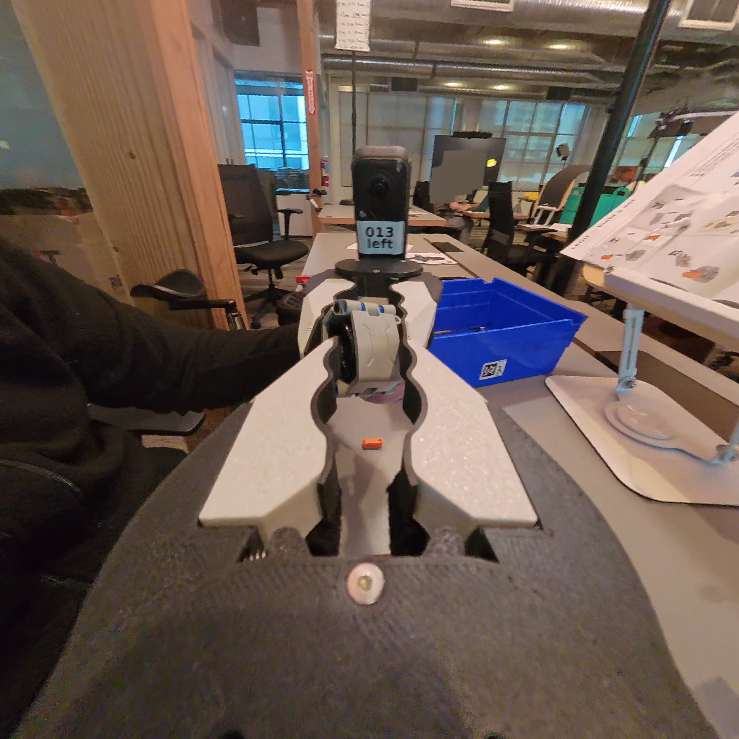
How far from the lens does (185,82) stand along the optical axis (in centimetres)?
51.9

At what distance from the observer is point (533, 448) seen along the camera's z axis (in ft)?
0.258

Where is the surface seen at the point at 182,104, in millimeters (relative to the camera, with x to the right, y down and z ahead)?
(-308, -437, 511)

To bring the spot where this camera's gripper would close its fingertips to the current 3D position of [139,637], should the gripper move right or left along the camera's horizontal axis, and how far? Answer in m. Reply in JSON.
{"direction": "left", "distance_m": 0.033}

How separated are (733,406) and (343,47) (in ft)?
9.209

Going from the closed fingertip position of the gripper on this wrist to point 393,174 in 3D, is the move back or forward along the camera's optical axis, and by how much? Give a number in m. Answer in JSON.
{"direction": "forward", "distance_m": 0.073}

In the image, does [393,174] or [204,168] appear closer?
[393,174]

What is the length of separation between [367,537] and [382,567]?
249 millimetres

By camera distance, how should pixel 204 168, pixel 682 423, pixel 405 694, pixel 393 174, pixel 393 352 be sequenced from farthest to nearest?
pixel 204 168, pixel 682 423, pixel 393 174, pixel 393 352, pixel 405 694

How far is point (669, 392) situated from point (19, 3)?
106.8cm

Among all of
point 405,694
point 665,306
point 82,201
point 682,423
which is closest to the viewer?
point 405,694

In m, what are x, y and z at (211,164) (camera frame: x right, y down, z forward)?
(-0.315, -0.408, 0.619)

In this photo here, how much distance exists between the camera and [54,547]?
0.216m

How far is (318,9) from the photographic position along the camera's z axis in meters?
3.905

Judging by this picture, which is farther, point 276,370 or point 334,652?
point 276,370

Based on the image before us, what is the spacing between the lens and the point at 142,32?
438mm

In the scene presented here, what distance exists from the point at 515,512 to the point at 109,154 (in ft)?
2.419

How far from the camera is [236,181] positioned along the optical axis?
2239 millimetres

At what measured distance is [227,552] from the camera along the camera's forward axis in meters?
0.057

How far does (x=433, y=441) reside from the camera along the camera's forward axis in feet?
0.263

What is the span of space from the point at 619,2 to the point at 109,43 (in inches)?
220.67

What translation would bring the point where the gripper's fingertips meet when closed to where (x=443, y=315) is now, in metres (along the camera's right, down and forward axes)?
(0.146, -0.090, 0.456)

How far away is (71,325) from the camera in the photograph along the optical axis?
28.5 centimetres

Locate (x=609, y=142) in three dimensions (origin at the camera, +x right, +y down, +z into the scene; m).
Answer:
(0.657, -0.620, 0.849)

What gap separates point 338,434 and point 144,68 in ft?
1.982

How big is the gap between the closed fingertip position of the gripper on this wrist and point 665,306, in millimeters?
352

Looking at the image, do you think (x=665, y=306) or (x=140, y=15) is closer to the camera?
(x=665, y=306)
